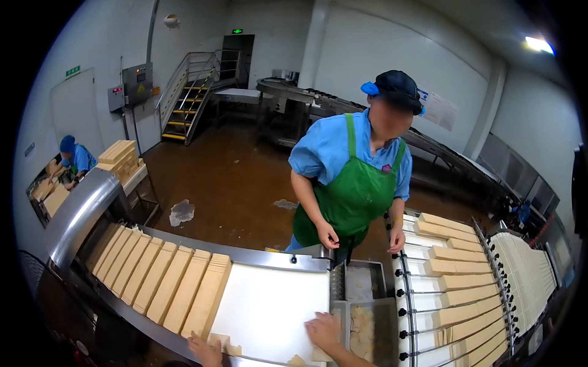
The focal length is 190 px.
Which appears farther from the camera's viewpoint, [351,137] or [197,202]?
[197,202]

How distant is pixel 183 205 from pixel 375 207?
7.119ft

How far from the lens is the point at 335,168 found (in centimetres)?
65.5

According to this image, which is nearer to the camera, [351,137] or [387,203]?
[351,137]

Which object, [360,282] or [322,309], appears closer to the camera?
[322,309]

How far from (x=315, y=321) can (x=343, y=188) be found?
48.4 centimetres

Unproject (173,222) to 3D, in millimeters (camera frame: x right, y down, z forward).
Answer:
(-1529, 369, 1866)

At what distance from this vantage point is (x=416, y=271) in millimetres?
726

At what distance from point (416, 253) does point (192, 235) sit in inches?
81.55

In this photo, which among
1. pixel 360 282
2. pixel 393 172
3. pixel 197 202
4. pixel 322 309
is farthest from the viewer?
pixel 197 202

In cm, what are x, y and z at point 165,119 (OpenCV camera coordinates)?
(-289.9, -154.3, 307.5)

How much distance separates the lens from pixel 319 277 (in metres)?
0.697

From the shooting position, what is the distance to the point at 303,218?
92.4cm

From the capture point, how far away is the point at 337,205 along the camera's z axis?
737 mm

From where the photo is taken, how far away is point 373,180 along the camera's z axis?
671 mm

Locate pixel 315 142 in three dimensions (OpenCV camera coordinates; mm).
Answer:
(56, -177, 660)

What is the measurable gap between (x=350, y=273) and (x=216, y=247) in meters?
1.434

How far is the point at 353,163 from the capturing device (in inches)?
25.74

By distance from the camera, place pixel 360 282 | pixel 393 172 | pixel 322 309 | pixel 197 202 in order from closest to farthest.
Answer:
pixel 322 309 → pixel 393 172 → pixel 360 282 → pixel 197 202

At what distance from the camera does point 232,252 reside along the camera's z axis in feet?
2.501

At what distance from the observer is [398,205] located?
31.58 inches

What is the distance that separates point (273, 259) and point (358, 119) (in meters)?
0.656

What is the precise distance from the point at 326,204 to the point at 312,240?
0.753 ft
